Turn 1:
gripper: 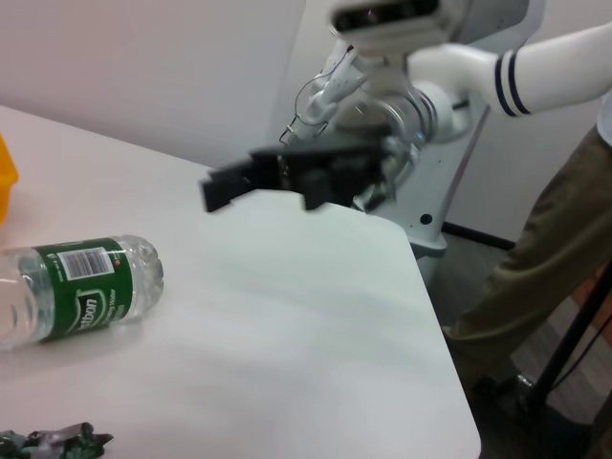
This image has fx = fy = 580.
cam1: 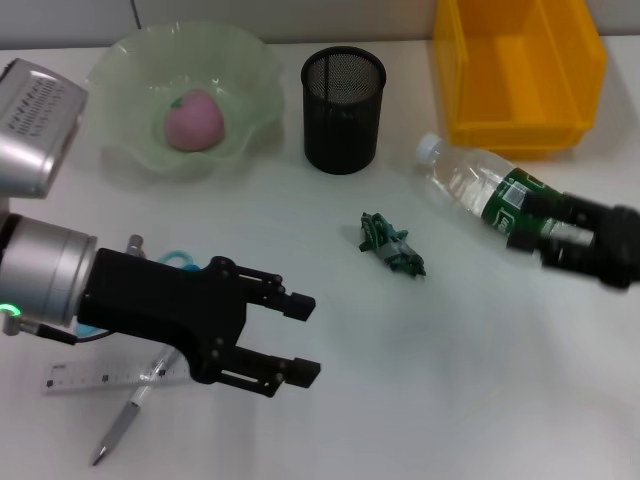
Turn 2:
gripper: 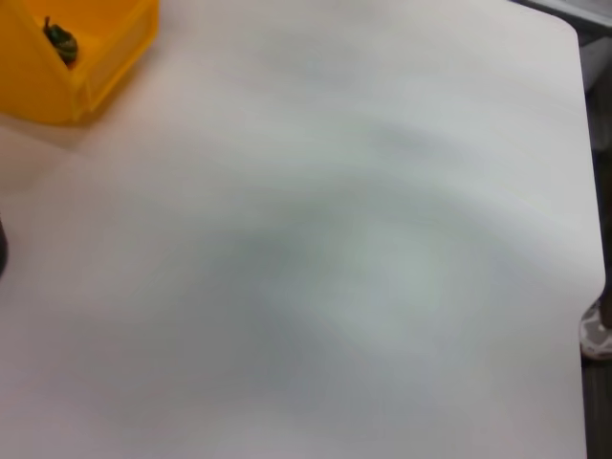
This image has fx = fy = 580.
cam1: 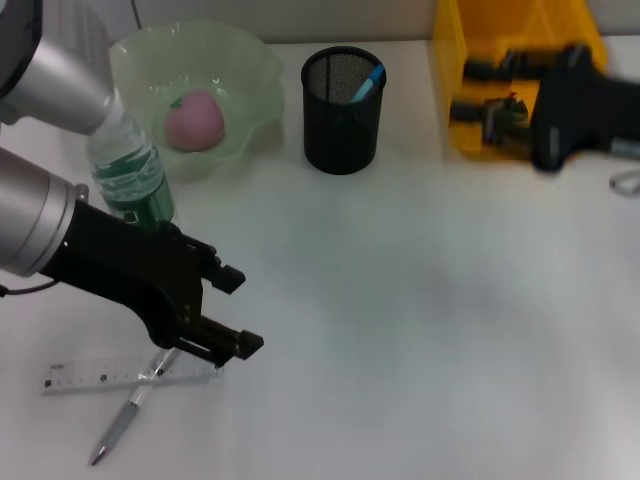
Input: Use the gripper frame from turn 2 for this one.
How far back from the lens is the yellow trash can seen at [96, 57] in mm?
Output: 387mm
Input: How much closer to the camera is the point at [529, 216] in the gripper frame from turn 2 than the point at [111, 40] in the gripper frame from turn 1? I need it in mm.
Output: 288mm
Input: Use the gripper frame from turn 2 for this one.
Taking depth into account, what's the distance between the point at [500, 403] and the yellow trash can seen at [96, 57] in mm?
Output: 337mm
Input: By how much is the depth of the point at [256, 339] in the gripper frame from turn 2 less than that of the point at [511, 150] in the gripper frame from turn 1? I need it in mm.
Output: 2489mm
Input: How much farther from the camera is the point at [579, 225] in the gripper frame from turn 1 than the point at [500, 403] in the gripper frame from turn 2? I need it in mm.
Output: 1022mm
